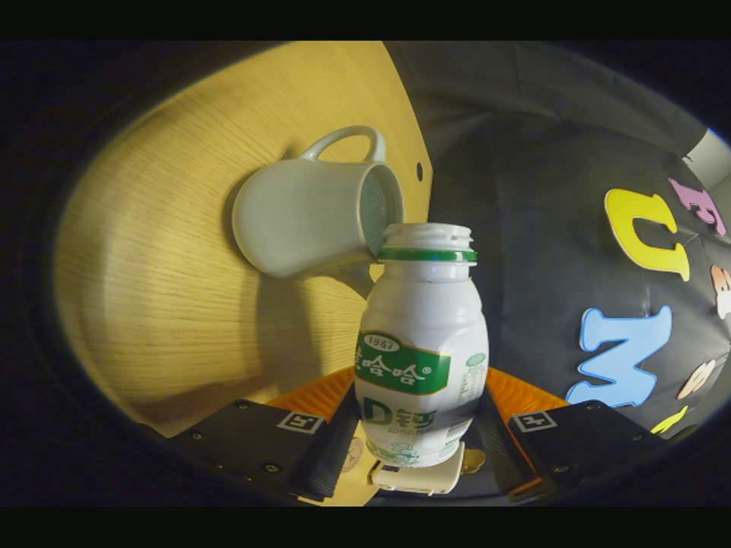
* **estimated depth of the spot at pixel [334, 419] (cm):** 7.9
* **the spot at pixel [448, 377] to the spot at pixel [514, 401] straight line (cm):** 4.2
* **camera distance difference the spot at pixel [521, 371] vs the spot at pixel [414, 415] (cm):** 29.8
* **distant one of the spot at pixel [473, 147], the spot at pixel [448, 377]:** spot at pixel [473, 147]
